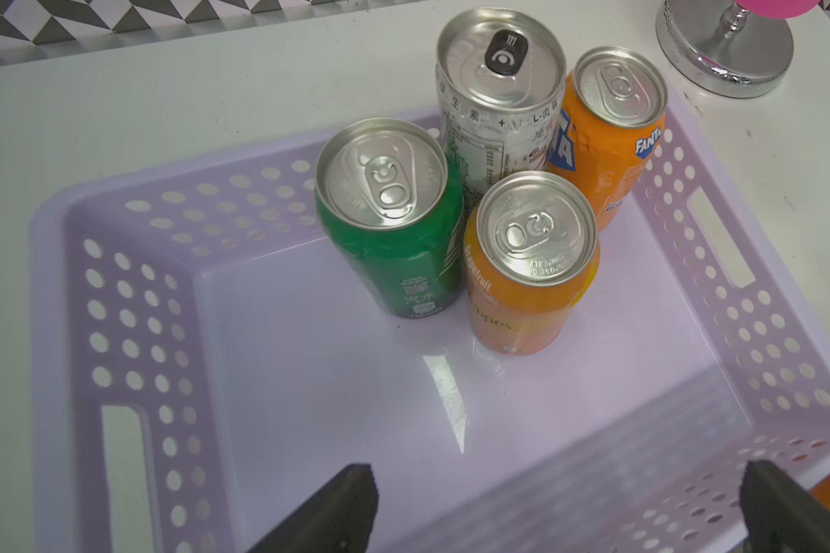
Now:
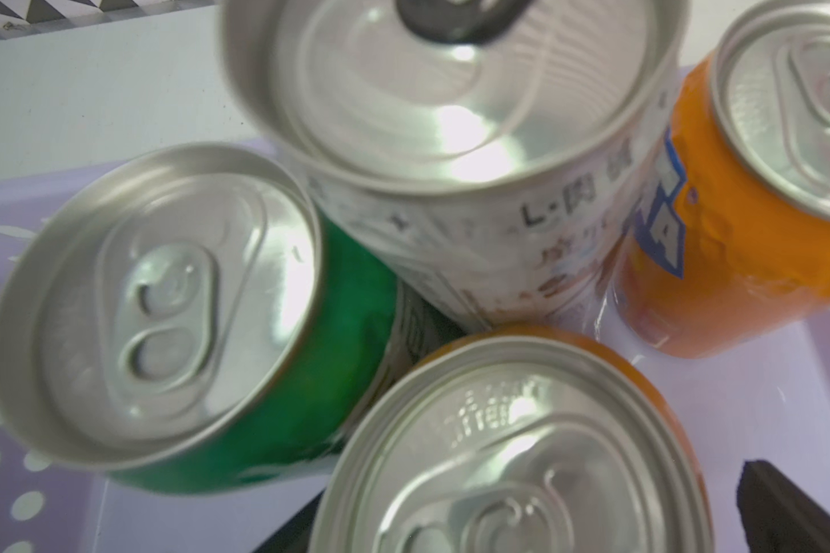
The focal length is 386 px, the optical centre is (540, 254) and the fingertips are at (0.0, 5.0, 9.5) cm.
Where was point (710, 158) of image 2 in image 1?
[578, 110]
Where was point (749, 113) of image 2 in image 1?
[589, 93]
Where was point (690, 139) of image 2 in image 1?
[570, 105]
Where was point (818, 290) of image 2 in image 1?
[625, 159]
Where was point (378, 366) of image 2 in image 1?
[461, 206]
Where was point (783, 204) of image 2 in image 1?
[605, 123]
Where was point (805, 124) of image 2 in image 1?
[608, 96]
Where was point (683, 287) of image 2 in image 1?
[577, 176]
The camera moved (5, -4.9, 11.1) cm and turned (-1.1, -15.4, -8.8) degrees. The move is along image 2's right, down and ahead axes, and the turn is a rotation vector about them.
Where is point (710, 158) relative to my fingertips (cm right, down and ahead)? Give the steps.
Match in image 1: (578, 110)
Lens distortion: small, but non-square pixels can throw off triangulation
Depth by eye ≈ 8.5 cm
Right of the camera = (x - centre x) · depth / focal length = (710 - 540) · 8.5 / 386 = 3.7 cm
Down from the camera = (y - centre y) · depth / focal length = (158 - 254) · 8.5 / 386 = -2.1 cm
Offset = (right, down, depth) - fingertips = (3.7, -2.1, 8.5) - (0.0, 5.0, 9.5) = (3.7, -7.1, -1.0) cm
Is that point where the fingertips would close? no
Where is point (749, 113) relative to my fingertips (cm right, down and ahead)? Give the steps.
Match in image 1: (589, 93)
Lens distortion: small, but non-square pixels can throw off triangulation
Depth by eye ≈ 8.1 cm
Right of the camera ≈ 4.4 cm
Down from the camera ≈ -2.8 cm
Offset = (right, down, depth) - fingertips = (4.4, -2.8, 8.1) - (0.0, 5.0, 9.5) = (4.4, -7.8, -1.4) cm
Is that point where the fingertips would close? no
